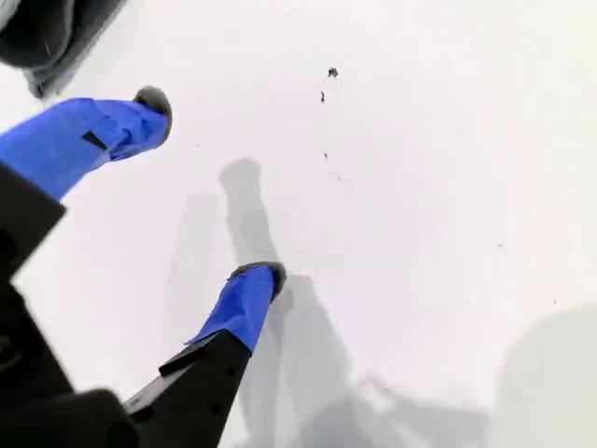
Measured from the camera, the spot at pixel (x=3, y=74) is 0.329 m away.
